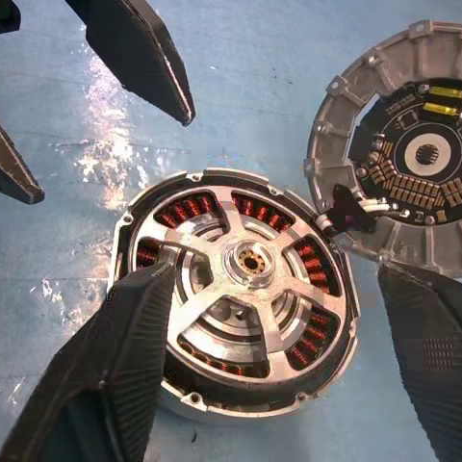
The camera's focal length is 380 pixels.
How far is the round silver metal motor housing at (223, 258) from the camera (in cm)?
13.8
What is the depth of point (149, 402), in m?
0.08
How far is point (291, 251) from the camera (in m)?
0.15
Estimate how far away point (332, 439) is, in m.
0.16
